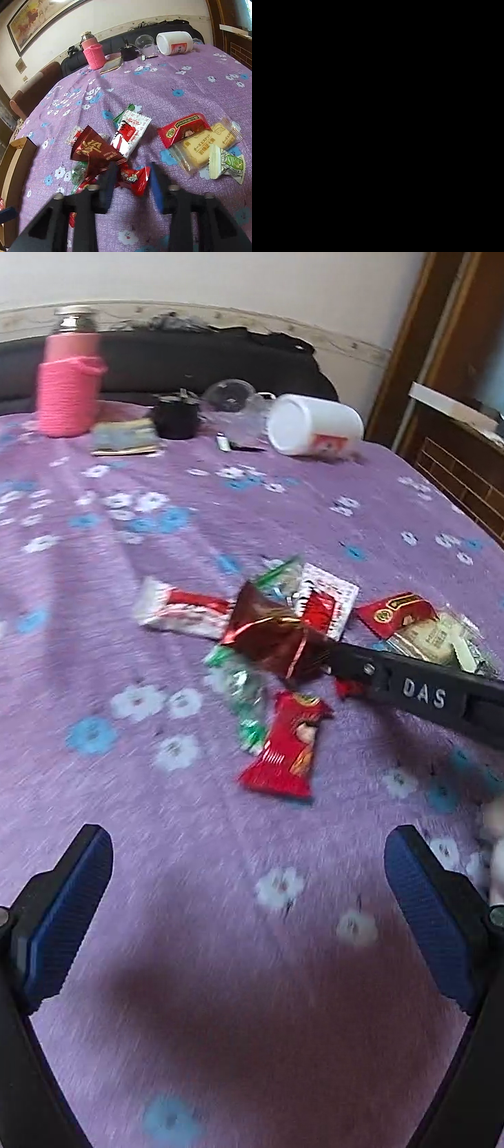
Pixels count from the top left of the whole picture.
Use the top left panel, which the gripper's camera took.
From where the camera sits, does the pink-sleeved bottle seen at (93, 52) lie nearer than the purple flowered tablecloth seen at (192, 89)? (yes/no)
no
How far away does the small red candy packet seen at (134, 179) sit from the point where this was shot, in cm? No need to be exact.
around 11 centimeters
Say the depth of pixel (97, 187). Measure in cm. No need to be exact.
around 8 centimeters
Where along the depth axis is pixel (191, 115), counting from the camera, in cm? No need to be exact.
around 13 centimeters
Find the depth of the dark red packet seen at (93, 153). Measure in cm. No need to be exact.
around 13 centimeters
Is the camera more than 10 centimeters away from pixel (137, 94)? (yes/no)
yes
